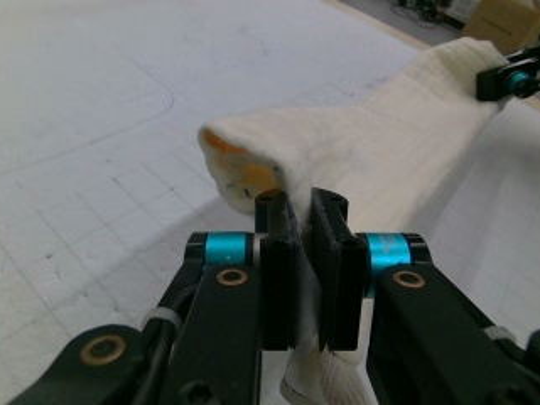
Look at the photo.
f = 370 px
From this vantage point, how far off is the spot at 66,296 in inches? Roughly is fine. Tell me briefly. It's roughly 6 in from the lens.
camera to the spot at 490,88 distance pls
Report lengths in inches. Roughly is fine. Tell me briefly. 11 in, roughly.
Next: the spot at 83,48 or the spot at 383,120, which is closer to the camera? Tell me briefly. The spot at 383,120, by the look of it.
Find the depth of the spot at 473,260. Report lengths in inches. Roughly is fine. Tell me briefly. Around 9 in.
